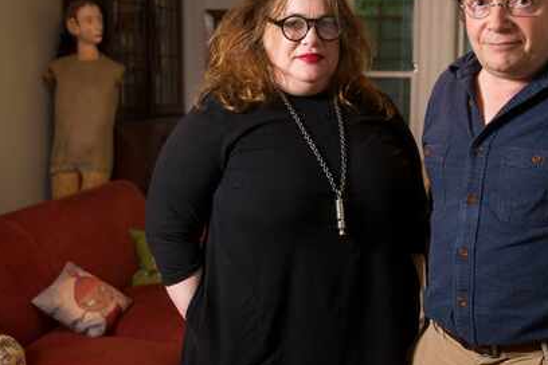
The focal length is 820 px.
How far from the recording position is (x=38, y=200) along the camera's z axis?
4.27 metres

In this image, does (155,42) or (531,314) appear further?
(155,42)

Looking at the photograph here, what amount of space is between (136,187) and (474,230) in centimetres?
281

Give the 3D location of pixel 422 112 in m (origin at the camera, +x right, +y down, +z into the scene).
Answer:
(0.88, -0.42, 4.80)

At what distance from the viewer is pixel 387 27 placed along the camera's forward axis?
16.2 ft

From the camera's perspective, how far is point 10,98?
402cm

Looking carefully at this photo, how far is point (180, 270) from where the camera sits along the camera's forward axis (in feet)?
5.03

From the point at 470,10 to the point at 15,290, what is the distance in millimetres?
1966

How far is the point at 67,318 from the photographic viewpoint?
2836 millimetres

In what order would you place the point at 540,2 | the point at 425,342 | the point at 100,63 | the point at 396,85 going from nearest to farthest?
the point at 540,2
the point at 425,342
the point at 100,63
the point at 396,85

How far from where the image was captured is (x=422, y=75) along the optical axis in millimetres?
4841

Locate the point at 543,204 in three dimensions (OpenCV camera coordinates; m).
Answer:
(0.42, 0.03, 1.24)

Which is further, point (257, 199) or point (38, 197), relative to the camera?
point (38, 197)

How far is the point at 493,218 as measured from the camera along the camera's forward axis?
129cm

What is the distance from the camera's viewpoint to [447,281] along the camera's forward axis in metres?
1.35

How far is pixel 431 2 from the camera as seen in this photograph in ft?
15.7

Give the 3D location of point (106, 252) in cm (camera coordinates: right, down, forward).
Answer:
(-66, 28, 330)

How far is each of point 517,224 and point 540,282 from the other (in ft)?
0.32

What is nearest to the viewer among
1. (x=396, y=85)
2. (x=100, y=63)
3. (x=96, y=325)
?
(x=96, y=325)

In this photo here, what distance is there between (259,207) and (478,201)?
1.21 ft

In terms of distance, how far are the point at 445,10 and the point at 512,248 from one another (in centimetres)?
372

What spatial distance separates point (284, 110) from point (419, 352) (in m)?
0.51

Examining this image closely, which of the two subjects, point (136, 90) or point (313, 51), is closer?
point (313, 51)
